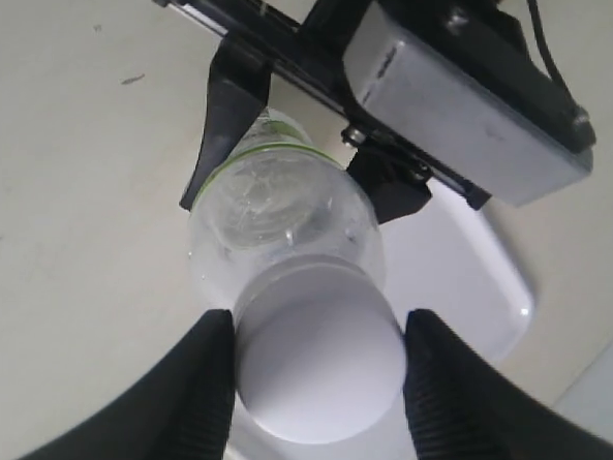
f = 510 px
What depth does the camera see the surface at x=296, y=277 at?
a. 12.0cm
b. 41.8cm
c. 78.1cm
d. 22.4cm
a. 12.0cm
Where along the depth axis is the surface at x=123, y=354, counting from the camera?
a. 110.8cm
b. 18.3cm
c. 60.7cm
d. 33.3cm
d. 33.3cm
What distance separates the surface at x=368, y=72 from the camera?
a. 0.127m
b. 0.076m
a. 0.127m
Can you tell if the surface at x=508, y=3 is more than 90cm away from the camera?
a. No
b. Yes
a. No
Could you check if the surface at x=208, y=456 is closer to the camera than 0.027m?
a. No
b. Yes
a. No
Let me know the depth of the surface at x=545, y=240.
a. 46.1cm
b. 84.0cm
a. 46.1cm
